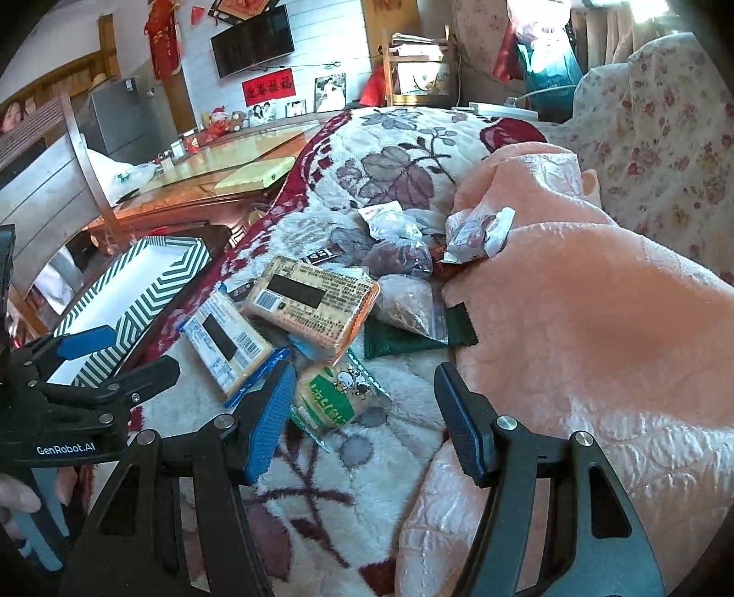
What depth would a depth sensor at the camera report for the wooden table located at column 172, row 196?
Close to 66.5 cm.

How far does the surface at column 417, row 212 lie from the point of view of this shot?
It's about 42.7 cm away.

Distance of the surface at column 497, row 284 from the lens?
I'd say 22.2 cm.

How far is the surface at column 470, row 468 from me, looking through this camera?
Estimated at 6.7 cm.

